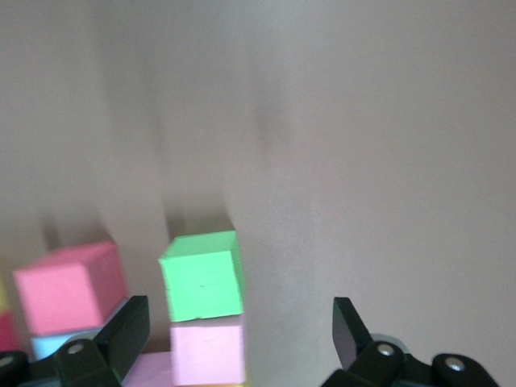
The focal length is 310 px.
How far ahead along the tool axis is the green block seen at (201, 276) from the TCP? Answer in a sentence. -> The forward distance from the fingertips along the gripper's axis to the green block seen at (201, 276) is 91 millimeters.
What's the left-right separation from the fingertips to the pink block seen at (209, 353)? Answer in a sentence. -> The left-right offset of the pink block seen at (209, 353) with respect to the end effector is 34 millimeters to the left.
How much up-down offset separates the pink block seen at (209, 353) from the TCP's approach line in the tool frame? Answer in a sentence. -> Measured in the wrist cam image, the pink block seen at (209, 353)'s vertical distance from the end effector's aim line is 81 millimeters down.
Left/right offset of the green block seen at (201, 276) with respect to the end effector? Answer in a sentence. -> The TCP must translate sideways to align with the green block seen at (201, 276), by 38 millimeters to the left.
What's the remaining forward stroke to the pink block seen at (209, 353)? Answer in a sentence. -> Along the tool axis, the pink block seen at (209, 353) sits beyond the tool tip by 95 millimeters.
